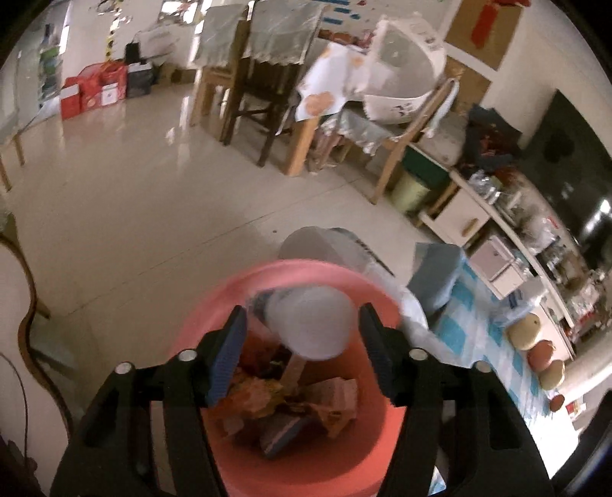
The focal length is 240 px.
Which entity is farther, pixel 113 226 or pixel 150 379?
pixel 113 226

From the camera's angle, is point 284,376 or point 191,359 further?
point 284,376

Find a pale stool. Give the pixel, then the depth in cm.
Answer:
(314, 245), 31.5 cm

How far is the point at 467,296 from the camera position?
1.159 ft

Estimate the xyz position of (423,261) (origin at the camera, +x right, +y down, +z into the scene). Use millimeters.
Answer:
(264, 26, 464)

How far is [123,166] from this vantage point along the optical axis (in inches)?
37.37

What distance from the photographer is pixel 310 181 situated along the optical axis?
1.31 m

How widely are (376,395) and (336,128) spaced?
1.30 metres

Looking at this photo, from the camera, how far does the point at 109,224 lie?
72.2cm

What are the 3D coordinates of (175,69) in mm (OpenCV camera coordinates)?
(-1601, -2276, 1978)

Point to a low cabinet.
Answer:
(471, 218)

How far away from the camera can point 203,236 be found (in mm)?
845

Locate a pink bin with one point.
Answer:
(306, 455)

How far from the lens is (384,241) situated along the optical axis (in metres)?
1.17

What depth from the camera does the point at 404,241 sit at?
4.041 feet

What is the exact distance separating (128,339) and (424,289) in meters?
0.76

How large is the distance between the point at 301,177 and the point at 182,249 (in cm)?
80.4

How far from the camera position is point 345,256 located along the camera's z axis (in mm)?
295

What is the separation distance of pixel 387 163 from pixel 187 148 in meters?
1.17

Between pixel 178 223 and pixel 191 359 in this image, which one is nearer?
pixel 191 359
